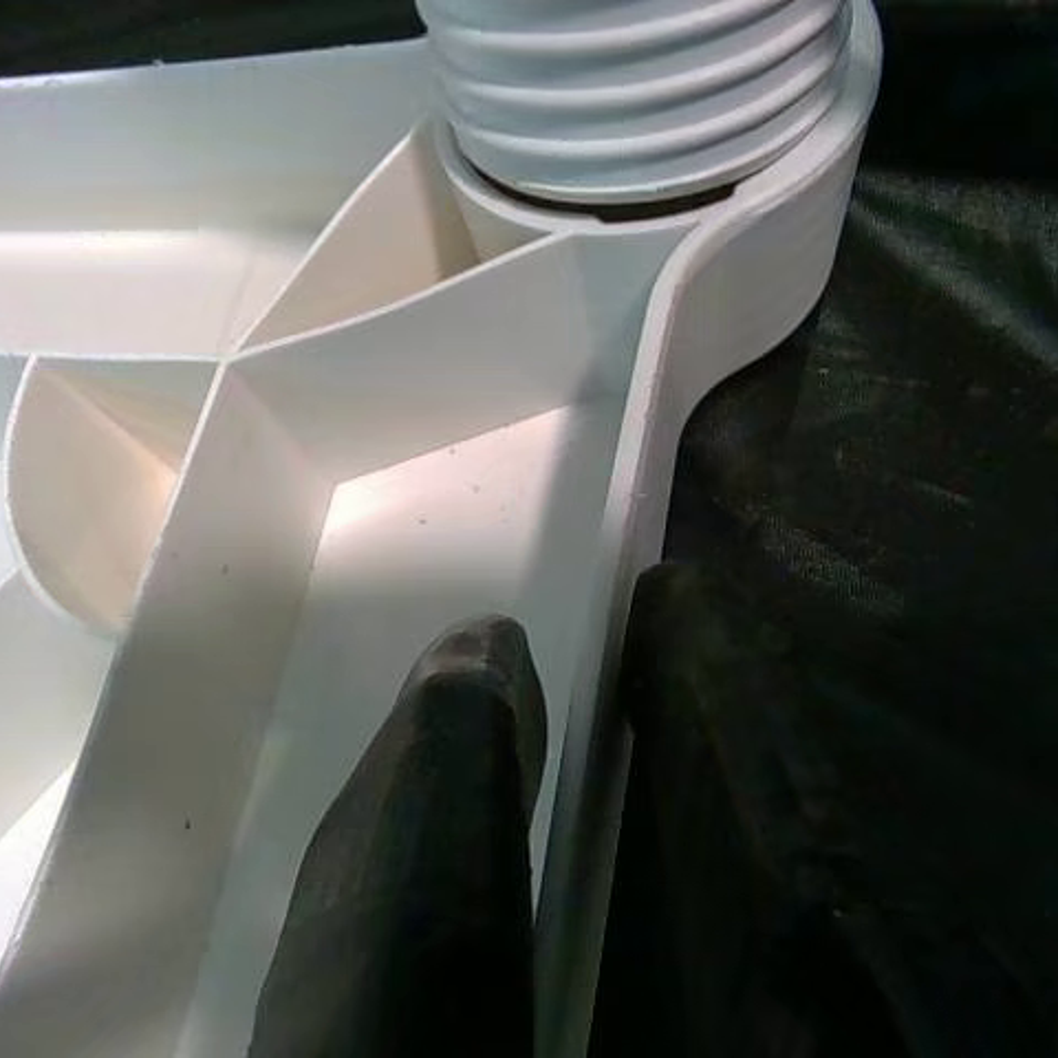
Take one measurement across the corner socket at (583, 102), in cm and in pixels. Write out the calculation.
Actual size ≈ 4.3 cm
Edge pixels: (444, 102), (796, 102)
Size in the image = 796 - 444 = 352 px
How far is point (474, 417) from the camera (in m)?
0.147
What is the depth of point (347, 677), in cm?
13.6
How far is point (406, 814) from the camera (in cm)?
6.4
